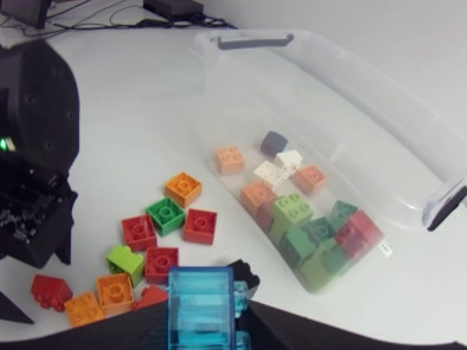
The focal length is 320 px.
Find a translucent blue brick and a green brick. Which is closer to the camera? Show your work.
Translucent blue brick: at (206, 299), depth: about 9.9 cm
Green brick: at (123, 260), depth: about 28.6 cm
Compare the depths: 9.9 < 28.6
Closer to the camera: translucent blue brick
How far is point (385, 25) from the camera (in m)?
0.465
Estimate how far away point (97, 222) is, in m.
0.346
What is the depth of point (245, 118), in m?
0.290
